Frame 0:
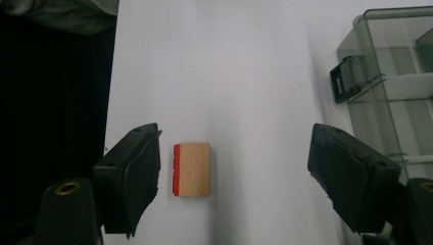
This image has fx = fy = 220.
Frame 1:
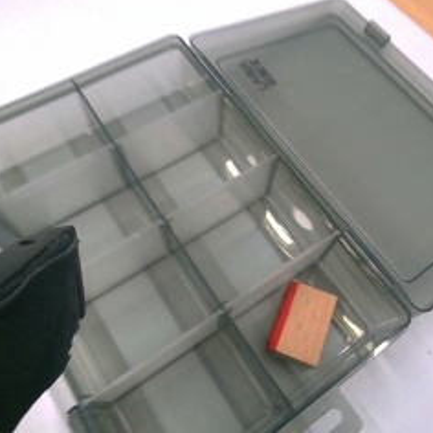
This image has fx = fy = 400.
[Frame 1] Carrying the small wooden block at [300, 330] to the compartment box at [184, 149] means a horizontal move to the left in the frame.
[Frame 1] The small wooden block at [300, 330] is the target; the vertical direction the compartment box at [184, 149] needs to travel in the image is down.
